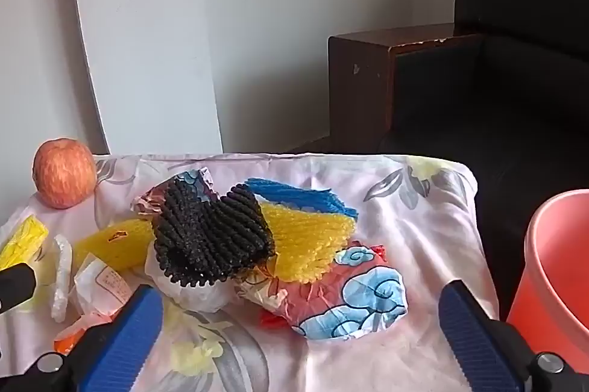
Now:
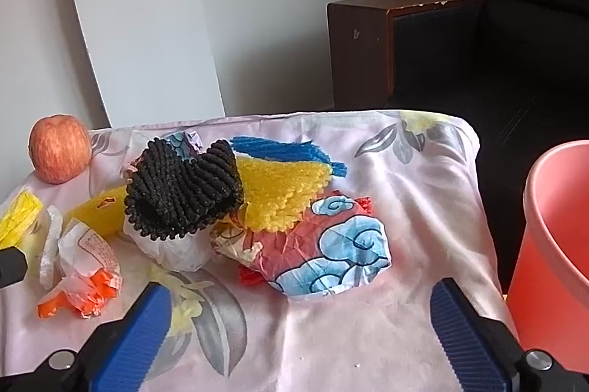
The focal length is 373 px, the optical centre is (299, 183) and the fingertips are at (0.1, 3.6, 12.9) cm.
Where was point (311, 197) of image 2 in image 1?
[337, 249]
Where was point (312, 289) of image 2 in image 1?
[334, 334]
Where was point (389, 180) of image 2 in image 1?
[398, 227]
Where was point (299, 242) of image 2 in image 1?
[323, 290]
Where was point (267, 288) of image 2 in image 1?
[288, 331]
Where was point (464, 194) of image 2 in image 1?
[468, 242]
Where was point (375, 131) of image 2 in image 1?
[382, 176]
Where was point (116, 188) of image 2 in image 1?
[125, 220]
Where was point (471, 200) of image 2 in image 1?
[474, 247]
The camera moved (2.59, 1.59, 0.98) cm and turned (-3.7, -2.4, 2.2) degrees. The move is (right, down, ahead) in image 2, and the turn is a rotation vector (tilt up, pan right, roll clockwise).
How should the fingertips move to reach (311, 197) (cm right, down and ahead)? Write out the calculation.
In image 1: (337, 249)
Lens distortion: small
Corrected for the turn = (337, 249) rotated by (3.7, 2.4, -2.2) degrees = (354, 223)
Disparity in x = 354 - 311 = 43 px
Pixels from centre = 354 - 299 = 55 px
Depth = (focal length * move right - pixels from centre * move ahead) / disparity = (373 * 2.59 - 55 * 0.98) / 43 = (966.07 - 53.9) / 43 = 912.17 / 43 = 21.2 cm
Right of the camera = (x - centre x) * depth / focal length = (311 - 299) * 21.2 / 373 = 0.7 cm
Down from the camera = (y - centre y) * depth / focal length = (197 - 183) * 21.2 / 373 = 0.8 cm
From the fingertips = (right, down, depth) - fingertips = (0.7, 0.8, 21.2) - (0.1, 3.6, 12.9) = (0.6, -2.8, 8.3) cm
Would the fingertips close on that exact spot? no
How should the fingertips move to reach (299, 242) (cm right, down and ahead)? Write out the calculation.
In image 1: (323, 290)
Lens distortion: small
Corrected for the turn = (323, 290) rotated by (3.7, 2.4, -2.2) degrees = (342, 263)
Disparity in x = 342 - 299 = 43 px
Pixels from centre = 342 - 299 = 43 px
Depth = (focal length * move right - pixels from centre * move ahead) / disparity = (373 * 2.59 - 43 * 0.98) / 43 = (966.07 - 42.14) / 43 = 923.93 / 43 = 21.5 cm
Right of the camera = (x - centre x) * depth / focal length = (299 - 299) * 21.5 / 373 = 0.0 cm
Down from the camera = (y - centre y) * depth / focal length = (242 - 183) * 21.5 / 373 = 3.4 cm
From the fingertips = (right, down, depth) - fingertips = (0.0, 3.4, 21.5) - (0.1, 3.6, 12.9) = (-0.1, -0.2, 8.6) cm
Would the fingertips close on that exact spot? no
